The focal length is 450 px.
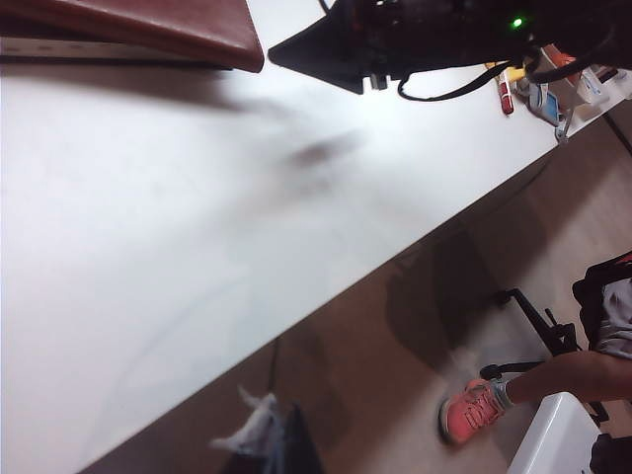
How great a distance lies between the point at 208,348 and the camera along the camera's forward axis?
278 millimetres

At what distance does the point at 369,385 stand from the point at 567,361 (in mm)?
543

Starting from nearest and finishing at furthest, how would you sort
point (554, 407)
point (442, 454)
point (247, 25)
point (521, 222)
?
1. point (247, 25)
2. point (554, 407)
3. point (442, 454)
4. point (521, 222)

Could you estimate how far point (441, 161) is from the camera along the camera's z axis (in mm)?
571

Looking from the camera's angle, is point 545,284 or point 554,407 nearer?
point 554,407

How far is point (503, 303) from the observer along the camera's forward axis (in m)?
1.819

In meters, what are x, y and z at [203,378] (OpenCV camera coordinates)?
(-0.072, 0.084, 0.268)

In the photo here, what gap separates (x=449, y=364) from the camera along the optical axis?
4.847 ft

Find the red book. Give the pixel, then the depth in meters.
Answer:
[148,25], 0.314 meters

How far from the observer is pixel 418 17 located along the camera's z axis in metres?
0.334

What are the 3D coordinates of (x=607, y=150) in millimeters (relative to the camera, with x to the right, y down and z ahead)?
(2307, -713, 3667)

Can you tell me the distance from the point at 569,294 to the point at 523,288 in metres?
0.414

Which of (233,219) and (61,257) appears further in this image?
(233,219)

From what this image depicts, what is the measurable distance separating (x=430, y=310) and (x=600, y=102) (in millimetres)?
802

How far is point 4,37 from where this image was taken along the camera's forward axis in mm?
266

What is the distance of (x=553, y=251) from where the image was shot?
7.521ft

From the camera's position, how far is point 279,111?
0.423m

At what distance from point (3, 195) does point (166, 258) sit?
0.093 meters
